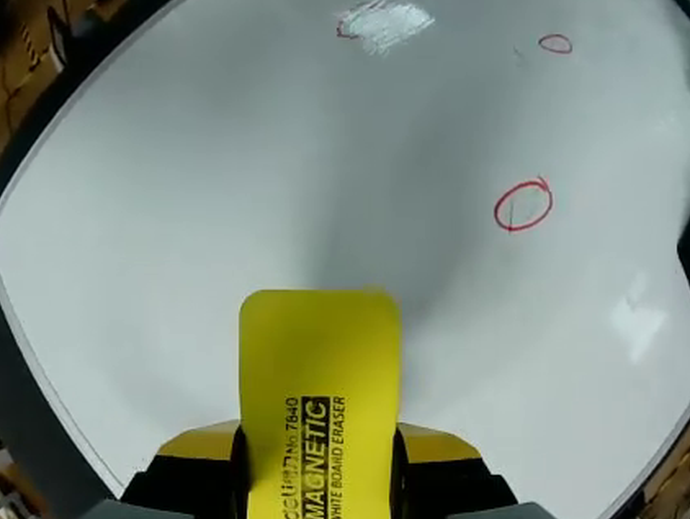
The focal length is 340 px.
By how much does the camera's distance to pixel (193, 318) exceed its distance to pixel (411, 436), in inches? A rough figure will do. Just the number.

4

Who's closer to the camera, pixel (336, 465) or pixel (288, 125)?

pixel (336, 465)

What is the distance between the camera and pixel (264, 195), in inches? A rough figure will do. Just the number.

8

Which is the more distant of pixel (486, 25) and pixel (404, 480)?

pixel (486, 25)

